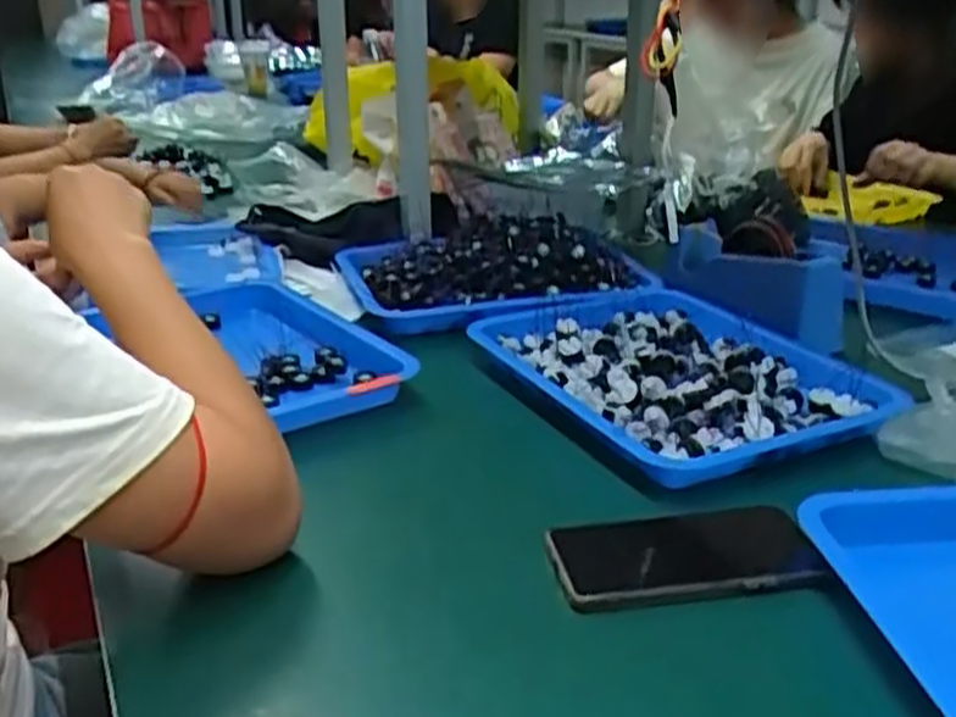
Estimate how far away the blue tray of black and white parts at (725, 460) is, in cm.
82.0
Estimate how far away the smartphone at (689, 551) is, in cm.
58.0
